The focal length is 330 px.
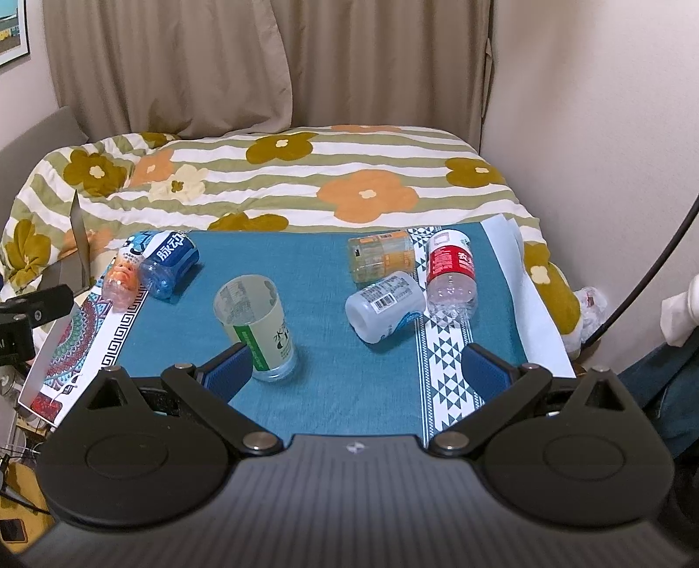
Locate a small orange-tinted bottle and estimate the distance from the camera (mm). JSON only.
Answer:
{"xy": [122, 279], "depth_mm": 373}

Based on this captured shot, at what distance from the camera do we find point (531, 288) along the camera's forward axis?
1.149 ft

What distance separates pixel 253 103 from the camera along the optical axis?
1.265m

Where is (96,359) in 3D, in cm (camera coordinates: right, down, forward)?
(-35.3, 12.1, 33.1)

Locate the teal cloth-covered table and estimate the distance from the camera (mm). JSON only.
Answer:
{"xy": [331, 384], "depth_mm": 334}

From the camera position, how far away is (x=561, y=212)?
0.858m

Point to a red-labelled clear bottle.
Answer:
[449,271]

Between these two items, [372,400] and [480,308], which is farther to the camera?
[480,308]

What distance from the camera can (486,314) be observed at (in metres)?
0.393

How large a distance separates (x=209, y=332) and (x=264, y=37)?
117.8cm

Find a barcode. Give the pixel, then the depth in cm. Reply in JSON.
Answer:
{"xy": [384, 305], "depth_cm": 33.8}

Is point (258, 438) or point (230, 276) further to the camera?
point (230, 276)

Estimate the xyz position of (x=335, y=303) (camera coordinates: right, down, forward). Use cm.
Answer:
(-2.3, 4.1, 41.2)

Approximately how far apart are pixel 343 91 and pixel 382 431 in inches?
55.59

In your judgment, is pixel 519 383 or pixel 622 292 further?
pixel 622 292

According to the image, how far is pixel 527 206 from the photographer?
105.5 centimetres

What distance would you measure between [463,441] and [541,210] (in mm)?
1130

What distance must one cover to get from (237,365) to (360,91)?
1.472 metres

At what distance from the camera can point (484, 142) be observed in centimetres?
134.0

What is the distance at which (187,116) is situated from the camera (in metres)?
1.361

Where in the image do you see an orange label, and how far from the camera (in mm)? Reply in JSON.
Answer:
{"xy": [381, 254], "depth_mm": 403}

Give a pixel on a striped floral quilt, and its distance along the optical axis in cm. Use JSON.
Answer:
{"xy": [306, 175], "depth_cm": 100.1}

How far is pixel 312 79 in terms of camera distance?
1269 mm
